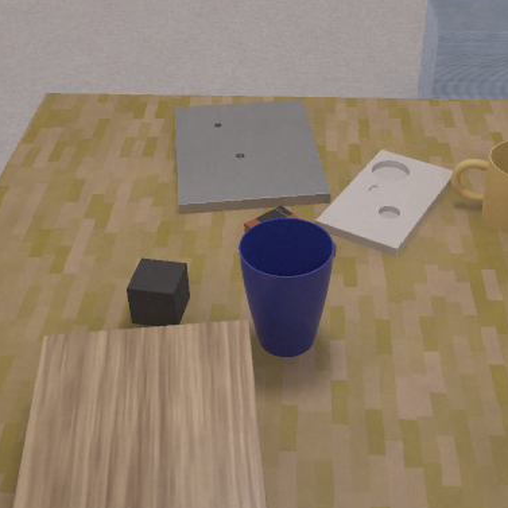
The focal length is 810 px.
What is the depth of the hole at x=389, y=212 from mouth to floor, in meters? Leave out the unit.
0.007

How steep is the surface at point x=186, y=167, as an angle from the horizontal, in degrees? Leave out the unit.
0

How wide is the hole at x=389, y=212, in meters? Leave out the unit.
0.023

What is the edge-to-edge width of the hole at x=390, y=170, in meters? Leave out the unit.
0.043

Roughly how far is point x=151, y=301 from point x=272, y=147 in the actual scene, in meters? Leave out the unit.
0.303

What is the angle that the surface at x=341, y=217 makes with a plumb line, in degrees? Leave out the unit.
90

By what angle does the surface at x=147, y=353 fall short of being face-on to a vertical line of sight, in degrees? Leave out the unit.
0

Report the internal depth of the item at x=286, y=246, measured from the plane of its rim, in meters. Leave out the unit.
0.096

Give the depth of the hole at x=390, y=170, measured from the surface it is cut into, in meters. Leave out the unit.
0.009

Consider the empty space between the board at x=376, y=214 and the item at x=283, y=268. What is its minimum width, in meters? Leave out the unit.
0.123

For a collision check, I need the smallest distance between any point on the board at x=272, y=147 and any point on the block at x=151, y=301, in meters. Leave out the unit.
0.126

